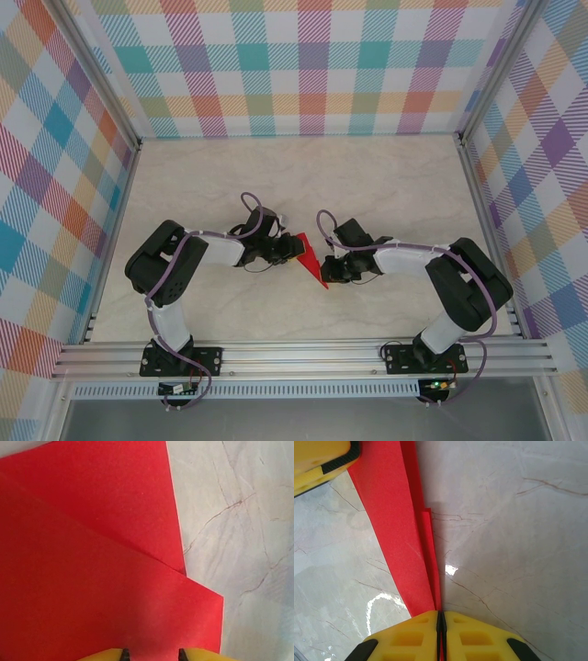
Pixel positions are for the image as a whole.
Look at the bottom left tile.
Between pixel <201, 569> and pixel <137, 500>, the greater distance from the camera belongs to pixel <201, 569>.
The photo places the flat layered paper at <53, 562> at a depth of 72 mm.
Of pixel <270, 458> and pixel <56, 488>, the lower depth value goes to pixel <56, 488>.
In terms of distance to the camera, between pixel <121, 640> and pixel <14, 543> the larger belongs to pixel <121, 640>.
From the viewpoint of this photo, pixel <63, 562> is 74 mm away.
